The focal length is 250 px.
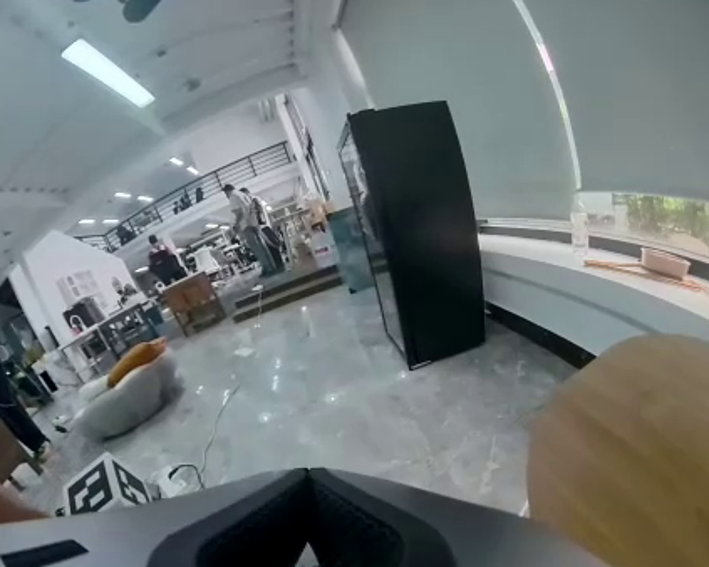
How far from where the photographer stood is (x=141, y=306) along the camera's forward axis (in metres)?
2.999

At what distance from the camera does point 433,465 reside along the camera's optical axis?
617mm

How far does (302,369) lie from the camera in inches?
53.02

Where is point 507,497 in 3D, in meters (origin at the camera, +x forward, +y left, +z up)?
(0.464, -0.422, -0.509)

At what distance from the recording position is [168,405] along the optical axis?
4.208ft

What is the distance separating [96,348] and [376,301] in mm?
4562

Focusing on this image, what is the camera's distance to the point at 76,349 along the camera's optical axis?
99.36 inches

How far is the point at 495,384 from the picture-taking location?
0.879 m

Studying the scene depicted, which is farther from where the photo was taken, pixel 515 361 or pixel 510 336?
pixel 510 336

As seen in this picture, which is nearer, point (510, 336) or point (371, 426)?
point (371, 426)

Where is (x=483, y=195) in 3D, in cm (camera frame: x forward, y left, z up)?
(141.9, -73.2, 51.6)

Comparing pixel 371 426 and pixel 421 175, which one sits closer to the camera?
pixel 371 426

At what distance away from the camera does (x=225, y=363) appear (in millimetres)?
1713

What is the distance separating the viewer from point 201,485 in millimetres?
646

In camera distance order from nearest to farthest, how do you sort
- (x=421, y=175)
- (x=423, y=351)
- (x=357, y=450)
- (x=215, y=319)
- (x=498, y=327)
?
(x=357, y=450) < (x=421, y=175) < (x=423, y=351) < (x=498, y=327) < (x=215, y=319)

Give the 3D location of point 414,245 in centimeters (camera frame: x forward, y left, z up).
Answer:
(97.5, -22.6, 14.4)

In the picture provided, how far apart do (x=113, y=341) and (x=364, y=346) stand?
4.150 m

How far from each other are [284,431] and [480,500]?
0.759 meters

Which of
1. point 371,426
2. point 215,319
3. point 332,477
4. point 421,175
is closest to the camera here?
point 332,477

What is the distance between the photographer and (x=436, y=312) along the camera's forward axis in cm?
105.6

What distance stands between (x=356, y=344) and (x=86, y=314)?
15.016 feet

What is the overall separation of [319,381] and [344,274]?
4.807 ft

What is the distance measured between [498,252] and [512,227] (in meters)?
0.325
